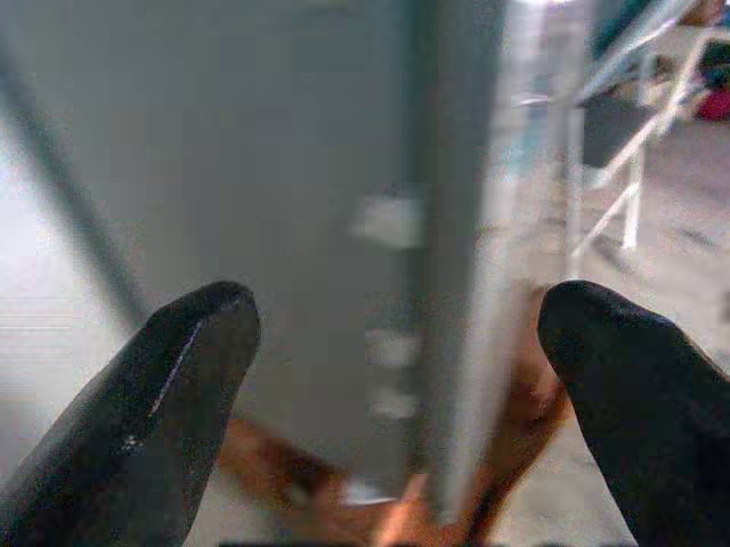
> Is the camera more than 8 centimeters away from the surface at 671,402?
no
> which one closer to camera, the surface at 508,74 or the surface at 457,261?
surface at 508,74
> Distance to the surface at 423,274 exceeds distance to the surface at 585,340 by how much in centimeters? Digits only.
19.6
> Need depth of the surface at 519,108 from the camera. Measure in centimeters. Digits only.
25.2
